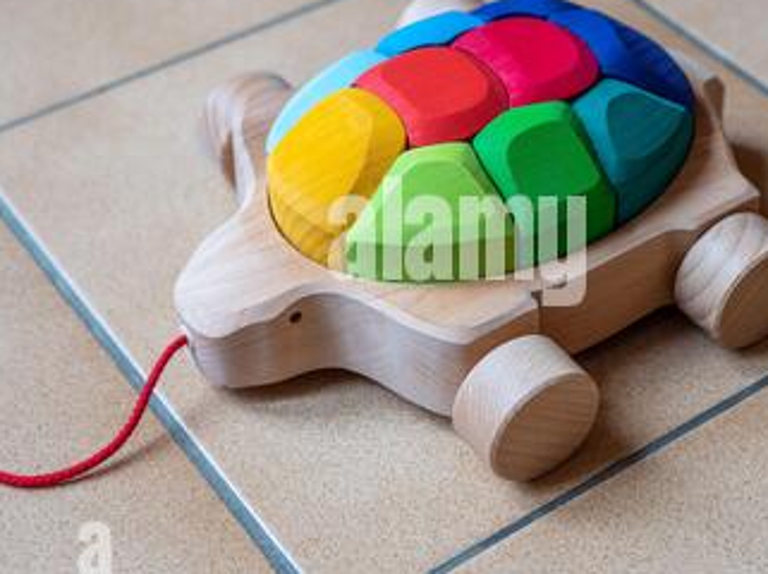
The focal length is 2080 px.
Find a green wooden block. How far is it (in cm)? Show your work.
Position in the image: (431, 221)
Endpoints: (345, 245), (501, 202)
Apparent span = sqrt((501 - 345)**2 + (245 - 202)**2) = 162 px
Physical span ~ 6.5 cm
Distance = focal length * physical span / apparent span = 2080 * 6.5 / 162 = 83.5 cm
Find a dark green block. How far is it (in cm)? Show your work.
Position in the image: (544, 173)
Endpoints: (515, 108), (577, 247)
Apparent span = sqrt((577 - 515)**2 + (247 - 108)**2) = 152 px
Physical span ~ 6.2 cm
Distance = focal length * physical span / apparent span = 2080 * 6.2 / 152 = 84.8 cm
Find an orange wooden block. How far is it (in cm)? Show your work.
Position in the image: (436, 94)
Endpoints: (360, 77), (506, 106)
Apparent span = sqrt((506 - 360)**2 + (106 - 77)**2) = 149 px
Physical span ~ 6.2 cm
Distance = focal length * physical span / apparent span = 2080 * 6.2 / 149 = 86.6 cm
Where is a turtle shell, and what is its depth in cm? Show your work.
Position in the image: (477, 144)
Endpoints: (271, 192), (687, 92)
Apparent span = sqrt((687 - 271)**2 + (192 - 92)**2) = 428 px
Physical span ~ 17.8 cm
Distance = focal length * physical span / apparent span = 2080 * 17.8 / 428 = 86.5 cm
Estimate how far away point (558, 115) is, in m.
0.864
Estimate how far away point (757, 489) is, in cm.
85.3
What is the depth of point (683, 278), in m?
0.885
